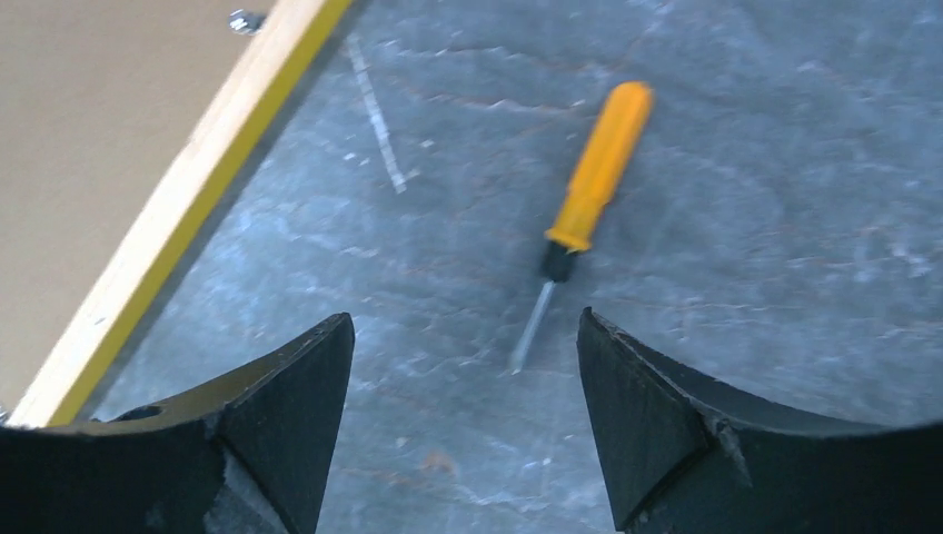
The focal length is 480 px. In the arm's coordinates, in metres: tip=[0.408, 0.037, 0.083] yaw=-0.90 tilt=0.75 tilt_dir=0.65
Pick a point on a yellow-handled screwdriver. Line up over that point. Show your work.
Yellow-handled screwdriver: at (617, 130)
Spot straight below the gripper: (462, 282)
Offset right in the picture ~ 0.065 m
Offset up in the picture ~ 0.066 m
Picture right, in the arm's axes = (cos(yaw), sin(yaw)) = (cos(-0.90), sin(-0.90)) = (0.622, -0.783)
Picture up, in the arm's axes = (-sin(yaw), cos(yaw)) = (0.783, 0.622)
Move = offset right * picture right + offset up * picture up = 0.065 * (0.622, -0.783) + 0.066 * (0.783, 0.622) = (0.092, -0.010) m
New position = tip + move = (0.408, 0.037) + (0.092, -0.010) = (0.500, 0.027) m
Length of the move = sqrt(0.092**2 + (-0.010)**2) = 0.093 m
Already lined up (within 0.02 m)? 0.093 >= 0.02, so no
